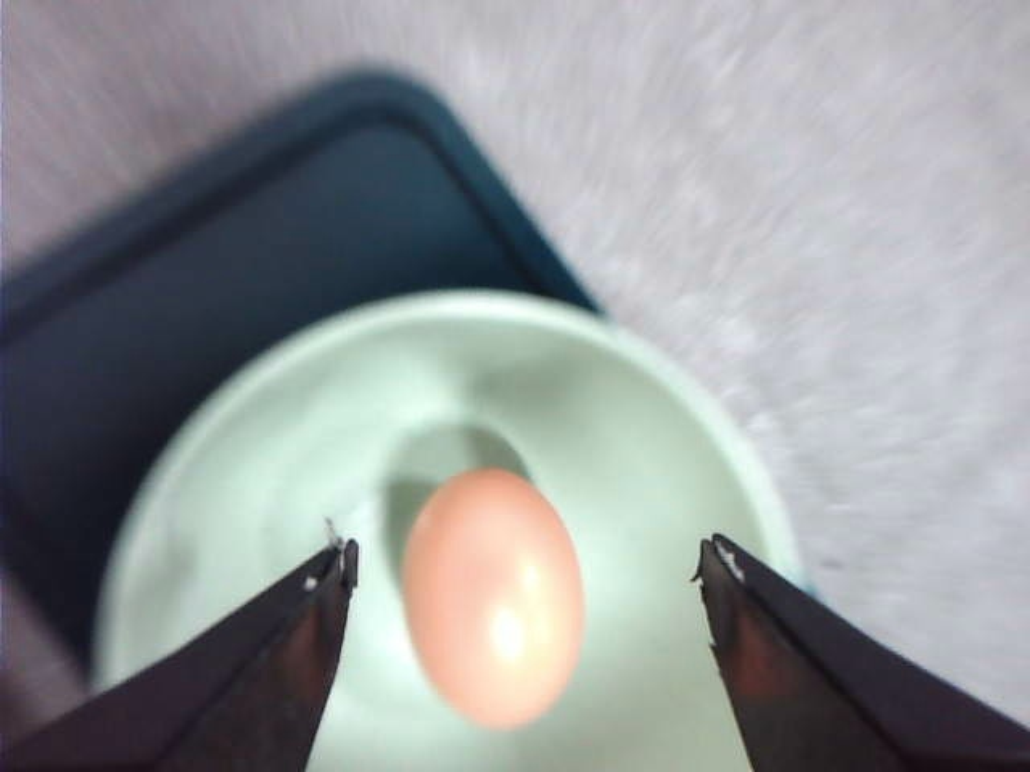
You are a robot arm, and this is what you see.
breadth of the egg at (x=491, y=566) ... 4.4 centimetres.
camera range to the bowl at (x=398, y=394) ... 17.9 centimetres.
